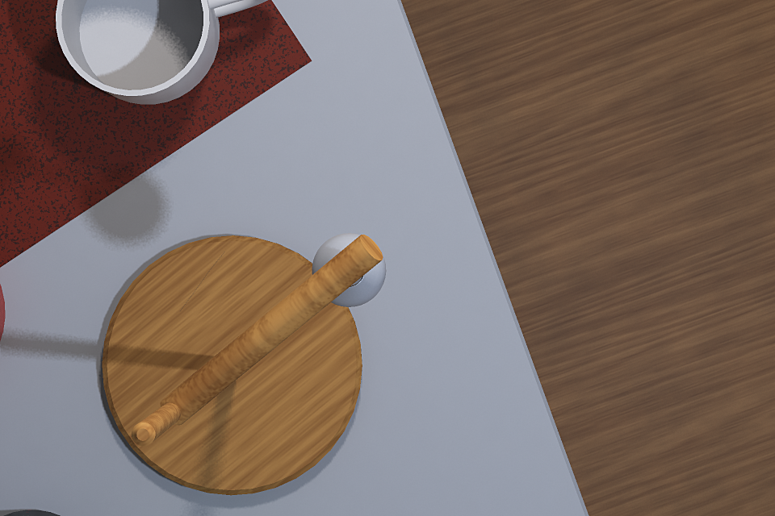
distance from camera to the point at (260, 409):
1.4 metres
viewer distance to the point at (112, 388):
1.4 metres
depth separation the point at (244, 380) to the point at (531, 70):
0.6 metres
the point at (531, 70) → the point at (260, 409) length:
0.7 metres
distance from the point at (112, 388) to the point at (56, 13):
0.2 metres
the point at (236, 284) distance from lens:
1.4 metres
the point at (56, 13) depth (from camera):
1.3 metres
